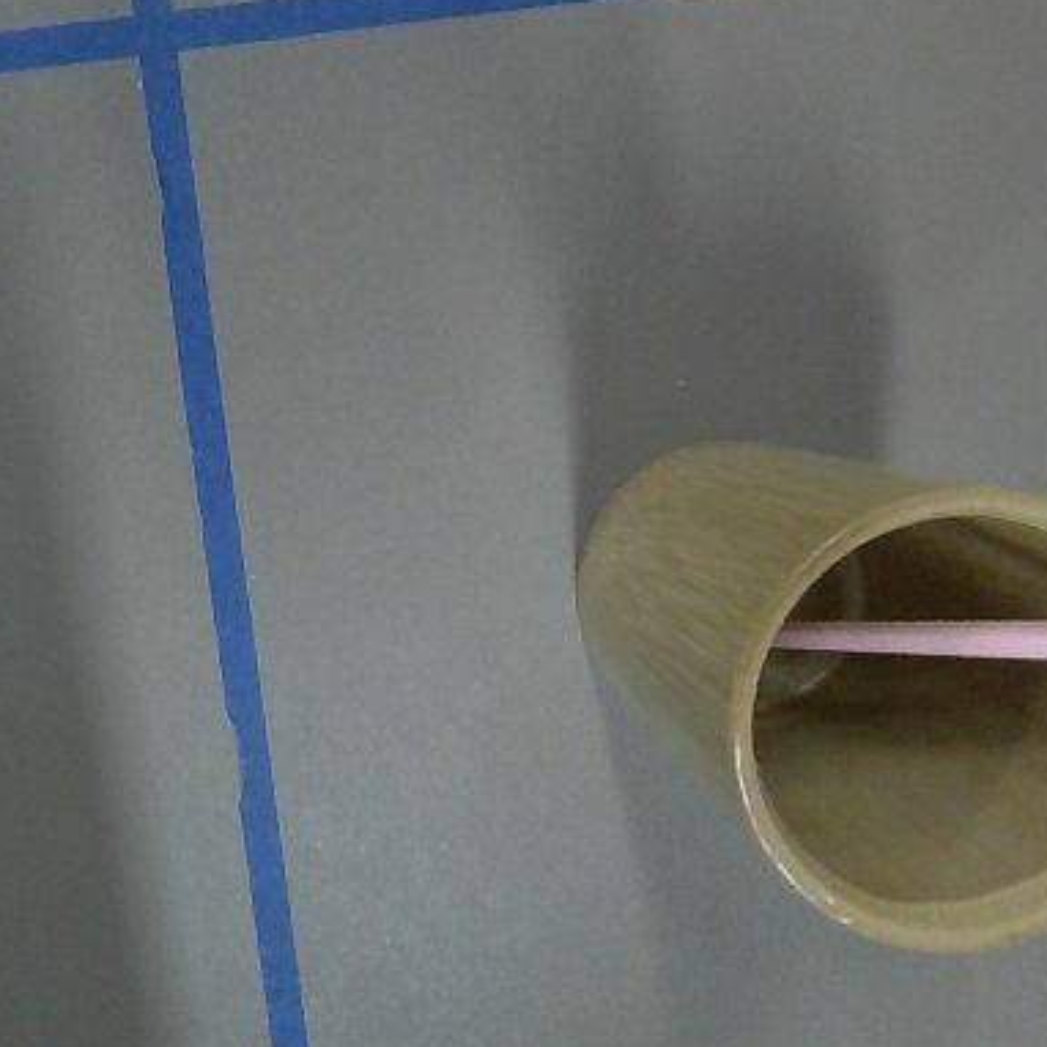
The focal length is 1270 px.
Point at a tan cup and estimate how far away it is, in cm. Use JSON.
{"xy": [946, 801], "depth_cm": 26.0}
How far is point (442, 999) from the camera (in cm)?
35.5
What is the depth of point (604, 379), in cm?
34.1
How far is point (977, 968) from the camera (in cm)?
36.0
